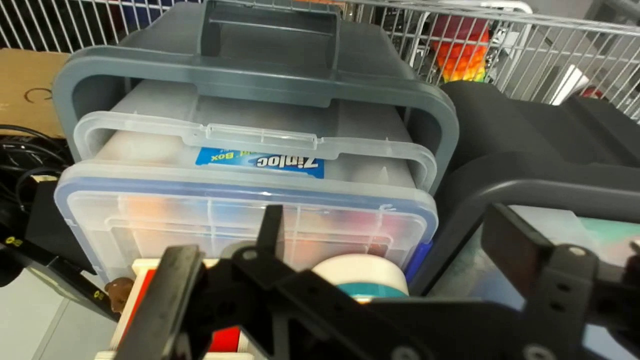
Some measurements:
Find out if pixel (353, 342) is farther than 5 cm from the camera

Yes.

